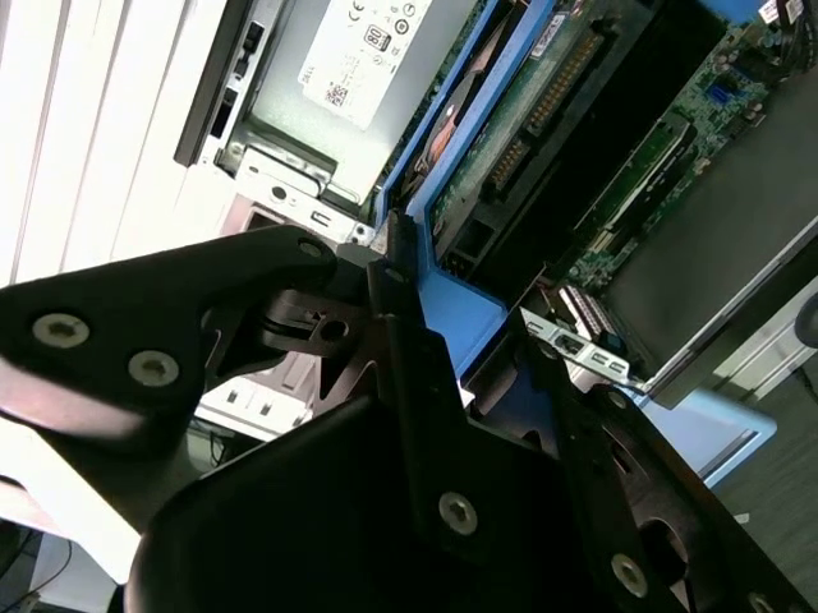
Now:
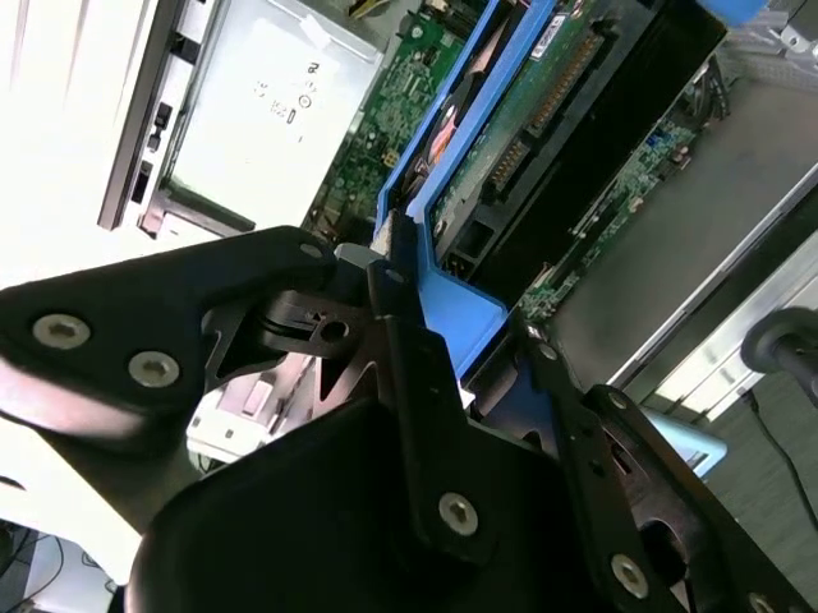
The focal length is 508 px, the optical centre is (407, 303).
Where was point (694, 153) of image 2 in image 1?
[768, 111]
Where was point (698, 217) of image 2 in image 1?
[782, 171]
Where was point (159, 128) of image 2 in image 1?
[247, 52]
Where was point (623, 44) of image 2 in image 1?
moved
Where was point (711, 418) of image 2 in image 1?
[759, 395]
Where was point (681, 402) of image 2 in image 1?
[730, 379]
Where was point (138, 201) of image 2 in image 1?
[218, 135]
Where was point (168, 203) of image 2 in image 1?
[249, 137]
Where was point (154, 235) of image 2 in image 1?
[232, 173]
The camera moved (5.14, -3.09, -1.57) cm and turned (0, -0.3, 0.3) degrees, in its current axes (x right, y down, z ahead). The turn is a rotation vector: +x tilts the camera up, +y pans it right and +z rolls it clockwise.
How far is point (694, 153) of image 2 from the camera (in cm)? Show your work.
In image 1: (768, 111)
Lens distortion: small
Corrected for the turn = (768, 111) rotated by (0, 0.3, -0.3) degrees = (771, 108)
Shift in x = 771 - 694 = 77 px
Pixels from centre = 771 - 407 = 364 px
Depth = (focal length · move right - pixels from centre · move ahead) / shift = (508 · 5.14 - 364 · (-1.57)) / 77 = (2611.12 - (-571.48)) / 77 = 3182.6 / 77 = 41.3 cm
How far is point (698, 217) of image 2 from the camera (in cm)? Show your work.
In image 1: (782, 171)
Lens distortion: small
Corrected for the turn = (782, 171) rotated by (0, 0.3, -0.3) degrees = (785, 169)
Shift in x = 785 - 698 = 87 px
Pixels from centre = 785 - 407 = 378 px
Depth = (focal length · move right - pixels from centre · move ahead) / shift = (508 · 5.14 - 378 · (-1.57)) / 87 = (2611.12 - (-593.46)) / 87 = 3204.58 / 87 = 36.8 cm
